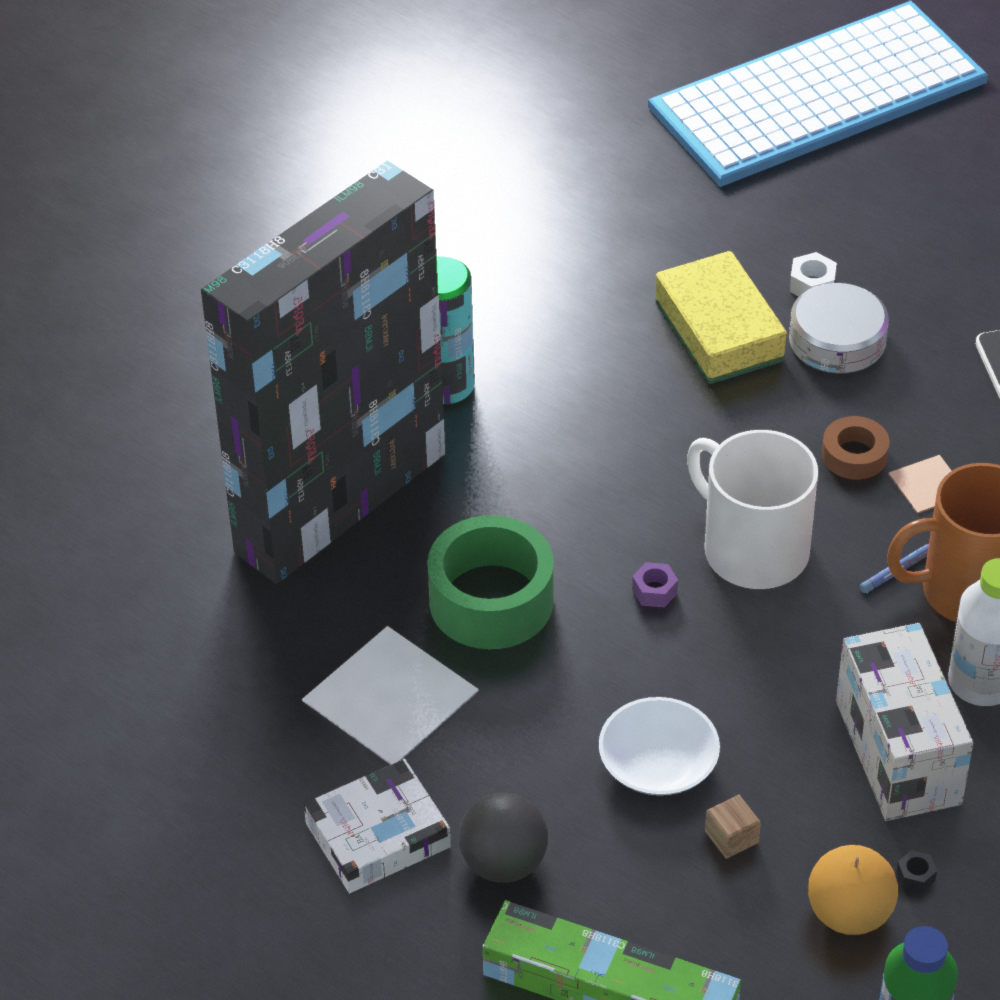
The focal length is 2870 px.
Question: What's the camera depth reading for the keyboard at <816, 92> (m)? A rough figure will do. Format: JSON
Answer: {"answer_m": 2.7}

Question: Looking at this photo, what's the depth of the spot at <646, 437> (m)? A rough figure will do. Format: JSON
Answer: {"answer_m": 2.4}

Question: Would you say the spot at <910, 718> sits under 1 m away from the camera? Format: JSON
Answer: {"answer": false}

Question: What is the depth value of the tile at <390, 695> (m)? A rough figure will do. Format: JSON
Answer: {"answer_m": 2.3}

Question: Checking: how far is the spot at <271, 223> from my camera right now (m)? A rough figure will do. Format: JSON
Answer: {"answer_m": 2.6}

